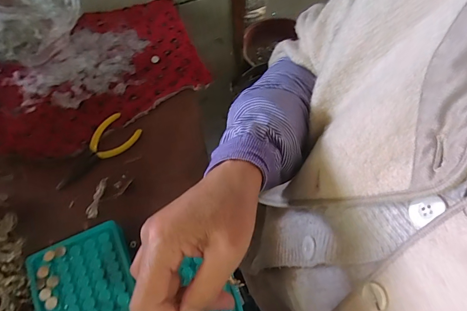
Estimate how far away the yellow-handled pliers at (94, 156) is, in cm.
41.1
